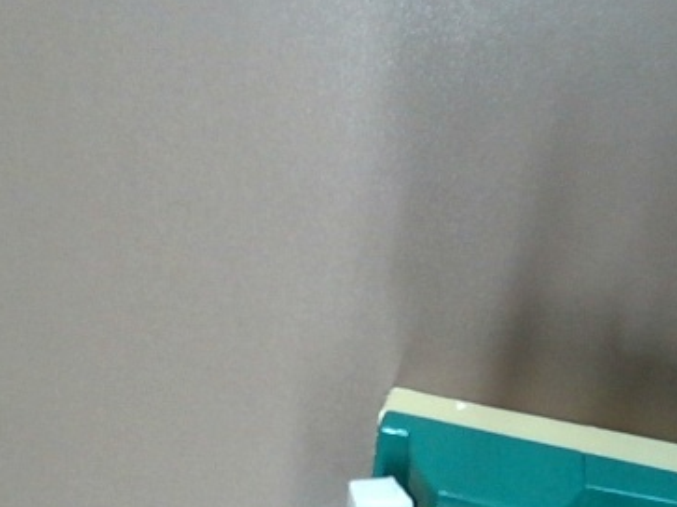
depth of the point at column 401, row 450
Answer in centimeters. 17.5
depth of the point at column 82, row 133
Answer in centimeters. 21.3
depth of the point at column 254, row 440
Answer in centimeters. 21.8
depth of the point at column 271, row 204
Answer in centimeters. 20.1
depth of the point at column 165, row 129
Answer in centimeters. 20.6
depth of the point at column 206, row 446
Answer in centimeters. 22.3
